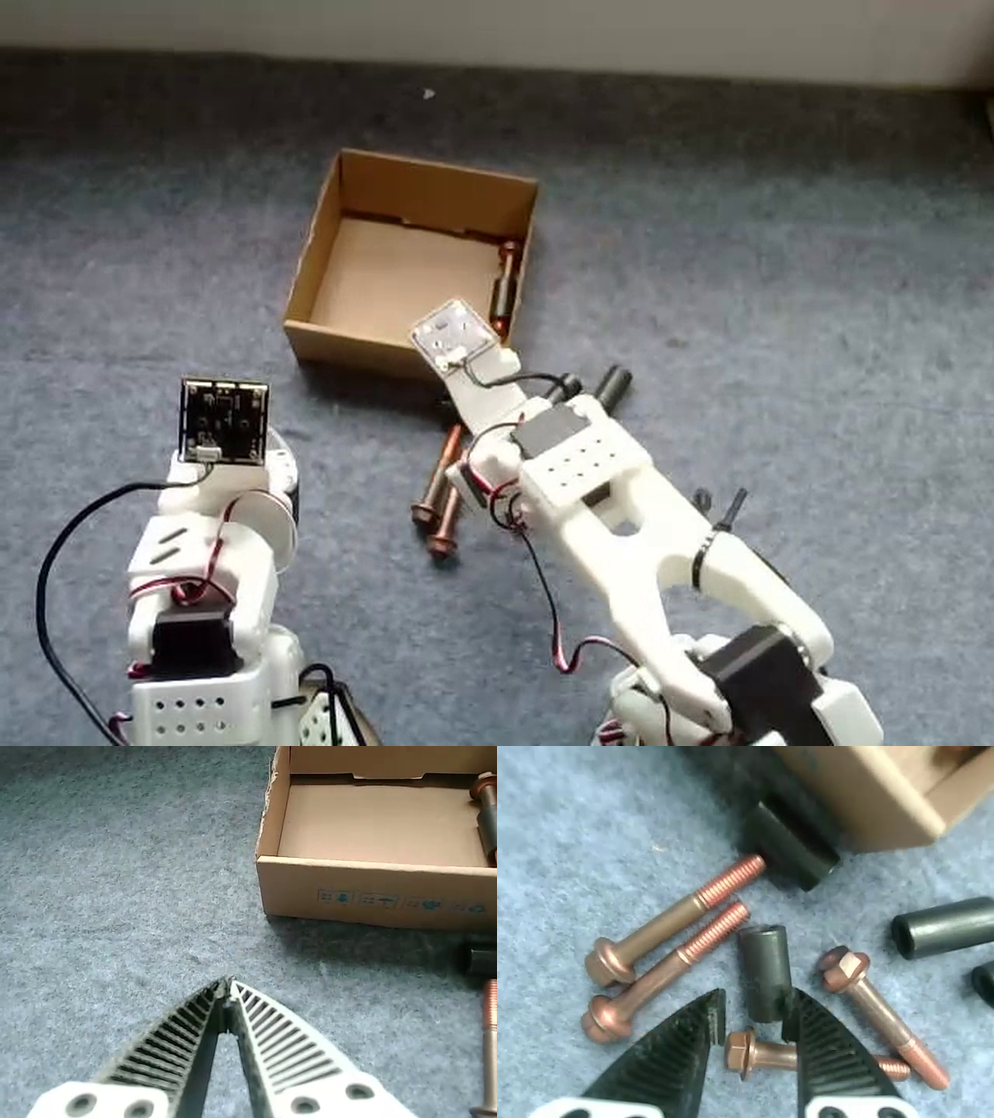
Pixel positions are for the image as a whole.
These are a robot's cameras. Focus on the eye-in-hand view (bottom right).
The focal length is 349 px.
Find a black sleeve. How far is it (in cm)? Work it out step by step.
Pixel: (765, 972)
Edges: (743, 976), (790, 971)
Size in the image = √((790 - 743)² + (976 - 971)²) = 47 px
True size ≈ 1.7 cm
Distance = focal length · true size / size in the image = 349 · 1.7 / 47 = 12.6 cm
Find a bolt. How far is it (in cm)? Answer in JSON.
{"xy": [765, 1054], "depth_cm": 13.4}
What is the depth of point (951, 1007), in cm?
14.3
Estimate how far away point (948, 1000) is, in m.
0.143
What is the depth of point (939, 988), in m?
0.142
